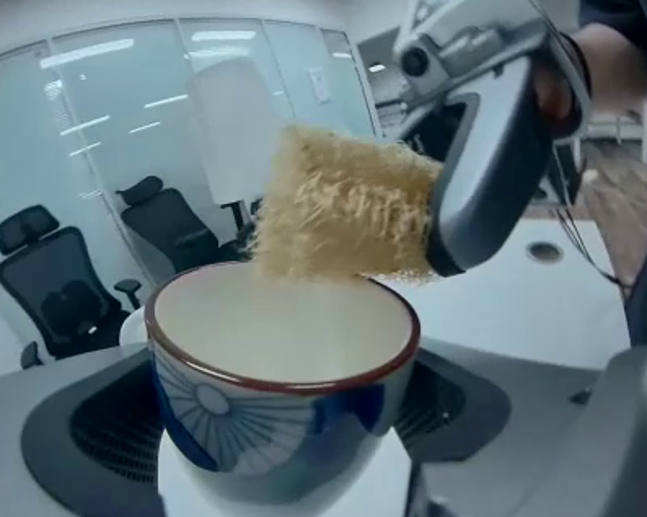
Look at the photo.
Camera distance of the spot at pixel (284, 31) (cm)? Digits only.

223.5

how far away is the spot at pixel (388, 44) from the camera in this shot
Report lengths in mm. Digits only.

3331

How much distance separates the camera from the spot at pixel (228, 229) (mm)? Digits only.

2170

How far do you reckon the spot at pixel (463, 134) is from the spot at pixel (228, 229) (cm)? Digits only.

230.0

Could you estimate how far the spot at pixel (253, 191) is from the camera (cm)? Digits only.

28.3

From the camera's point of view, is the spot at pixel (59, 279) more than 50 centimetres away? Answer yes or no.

yes

